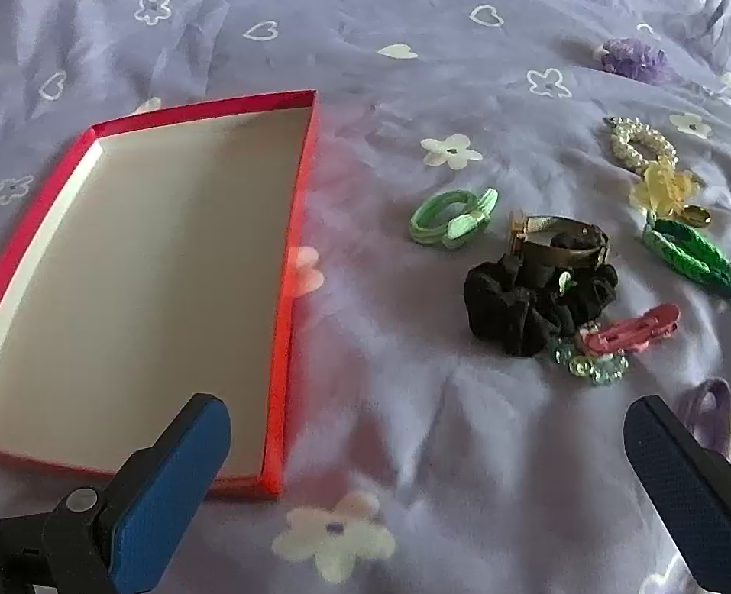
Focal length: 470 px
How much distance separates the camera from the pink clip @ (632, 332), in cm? Around 20.7 centimetres.
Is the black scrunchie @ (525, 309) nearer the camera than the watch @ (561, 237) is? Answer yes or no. Yes.
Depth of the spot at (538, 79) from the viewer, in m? About 0.374 metres from the camera.
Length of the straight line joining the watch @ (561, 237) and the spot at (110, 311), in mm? I get 264 millimetres.
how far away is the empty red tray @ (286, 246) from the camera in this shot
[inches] It's 9.1 inches away.
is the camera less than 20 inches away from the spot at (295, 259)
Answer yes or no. Yes.
